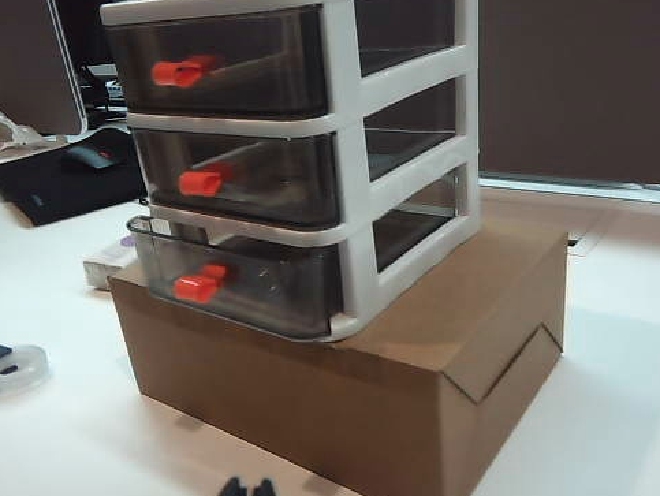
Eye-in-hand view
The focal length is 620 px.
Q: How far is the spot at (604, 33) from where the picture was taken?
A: approx. 23.5 inches
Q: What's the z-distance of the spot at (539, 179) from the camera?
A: approx. 27.5 inches
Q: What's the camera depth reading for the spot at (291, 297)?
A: approx. 11.1 inches
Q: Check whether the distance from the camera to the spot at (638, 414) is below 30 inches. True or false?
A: true
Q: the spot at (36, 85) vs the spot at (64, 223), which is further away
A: the spot at (36, 85)
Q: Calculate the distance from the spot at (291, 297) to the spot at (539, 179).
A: approx. 19.5 inches
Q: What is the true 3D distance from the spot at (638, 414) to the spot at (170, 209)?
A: approx. 11.3 inches
